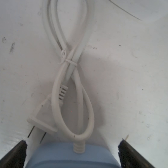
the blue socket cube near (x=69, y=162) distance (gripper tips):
0.012m
